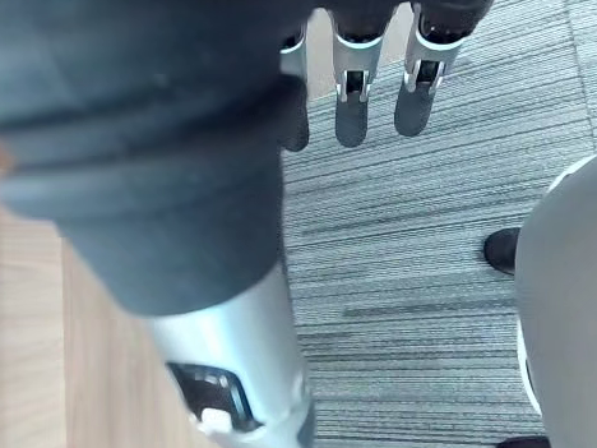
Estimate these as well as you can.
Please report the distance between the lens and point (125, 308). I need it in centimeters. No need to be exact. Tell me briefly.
Estimated at 7 cm.
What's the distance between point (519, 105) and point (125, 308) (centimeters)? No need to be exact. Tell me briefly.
Straight line: 64 cm.
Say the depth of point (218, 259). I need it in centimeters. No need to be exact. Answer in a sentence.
Point (218, 259) sits about 6 cm away.
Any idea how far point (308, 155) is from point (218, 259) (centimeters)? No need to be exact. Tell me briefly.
Close to 65 cm.
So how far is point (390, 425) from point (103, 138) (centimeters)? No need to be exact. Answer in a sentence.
I'd say 65 cm.
